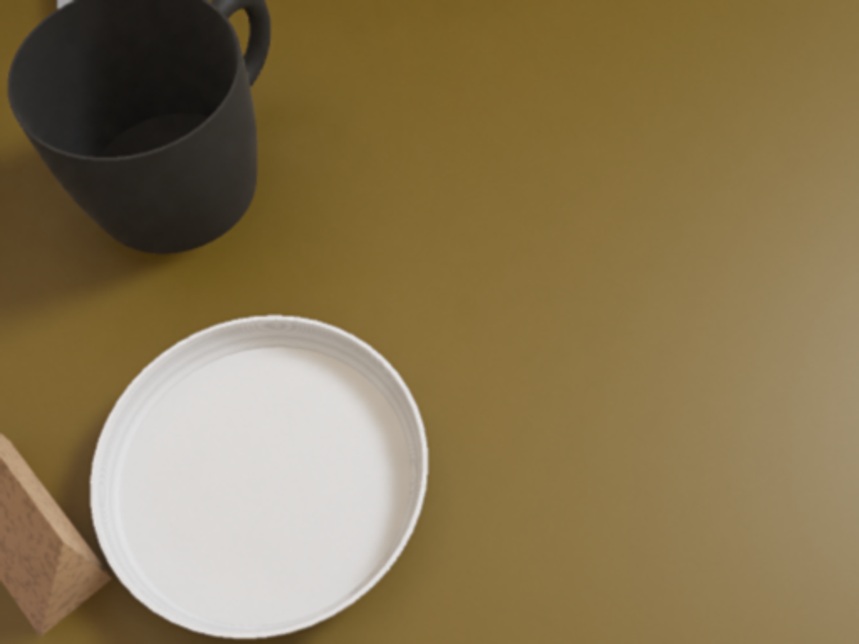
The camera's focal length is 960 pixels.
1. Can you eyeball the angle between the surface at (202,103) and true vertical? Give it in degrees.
11
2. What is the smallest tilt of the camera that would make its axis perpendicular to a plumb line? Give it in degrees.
62
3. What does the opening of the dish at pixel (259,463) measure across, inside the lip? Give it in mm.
122
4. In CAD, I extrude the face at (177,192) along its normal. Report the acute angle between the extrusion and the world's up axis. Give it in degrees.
87
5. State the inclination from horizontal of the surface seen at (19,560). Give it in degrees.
59
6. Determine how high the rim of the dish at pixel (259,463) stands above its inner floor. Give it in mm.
15
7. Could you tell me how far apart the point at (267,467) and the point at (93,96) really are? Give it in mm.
189
